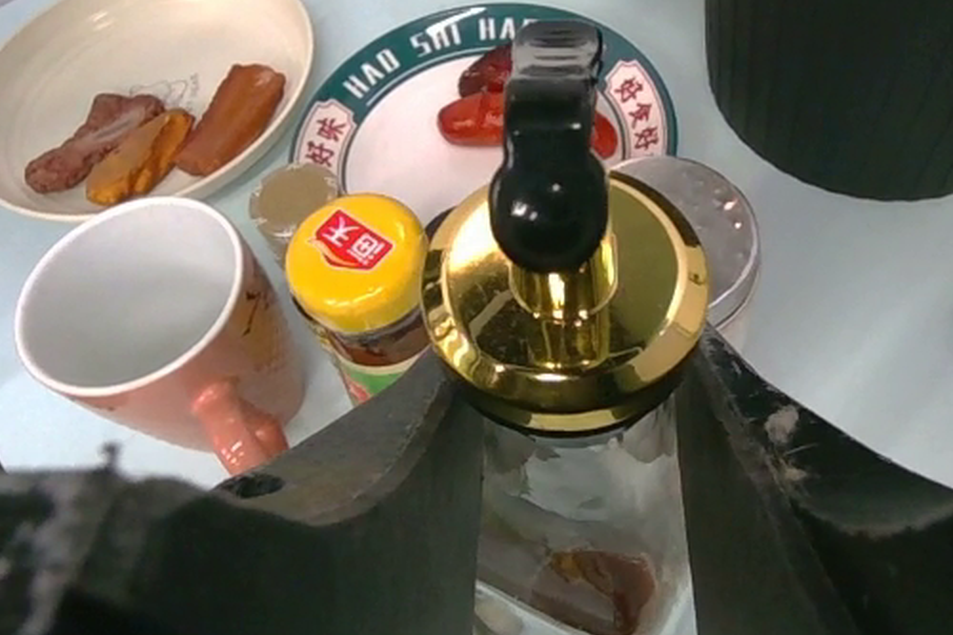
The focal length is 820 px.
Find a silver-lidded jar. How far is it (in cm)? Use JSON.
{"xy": [683, 180], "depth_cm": 24.2}
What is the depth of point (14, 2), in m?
0.54
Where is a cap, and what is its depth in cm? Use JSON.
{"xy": [357, 246], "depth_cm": 18.7}
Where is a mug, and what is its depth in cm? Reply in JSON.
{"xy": [149, 323], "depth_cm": 34.5}
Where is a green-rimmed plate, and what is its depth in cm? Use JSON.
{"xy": [368, 130], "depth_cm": 45.0}
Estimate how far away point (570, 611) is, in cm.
14.5
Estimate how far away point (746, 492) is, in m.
0.08
